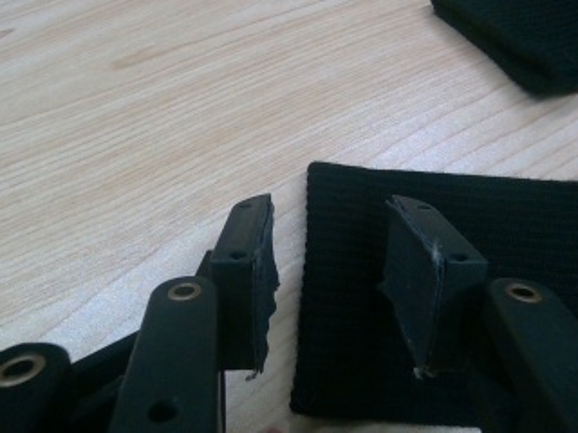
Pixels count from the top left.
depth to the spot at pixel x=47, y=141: 153 millimeters
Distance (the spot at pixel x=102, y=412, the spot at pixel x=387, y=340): 61 millimeters
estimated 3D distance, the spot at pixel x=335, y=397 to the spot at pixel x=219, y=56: 141 millimeters
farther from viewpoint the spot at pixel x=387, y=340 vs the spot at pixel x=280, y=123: The spot at pixel x=280, y=123
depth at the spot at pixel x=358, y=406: 100 millimeters
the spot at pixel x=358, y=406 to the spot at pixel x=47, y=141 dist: 146 millimeters
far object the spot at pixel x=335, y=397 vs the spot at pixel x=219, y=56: The spot at pixel x=219, y=56
